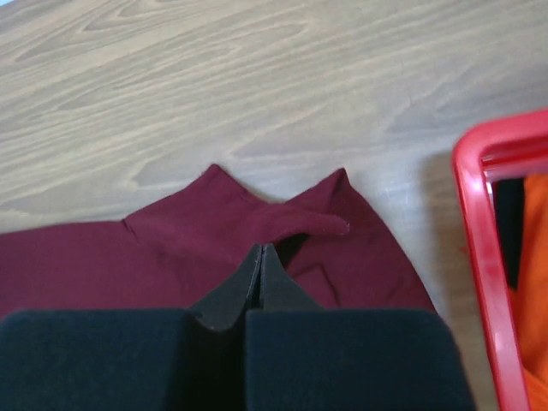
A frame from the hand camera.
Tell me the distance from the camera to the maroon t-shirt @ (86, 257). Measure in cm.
From the lens, the maroon t-shirt @ (86, 257) is about 34.3 cm away.
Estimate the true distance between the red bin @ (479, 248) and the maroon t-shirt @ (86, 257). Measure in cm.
Measured in 3D, the distance from the red bin @ (479, 248) to the maroon t-shirt @ (86, 257) is 34.7 cm.
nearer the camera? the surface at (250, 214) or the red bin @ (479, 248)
Between the surface at (250, 214) and the red bin @ (479, 248), the one closer to the camera is the red bin @ (479, 248).
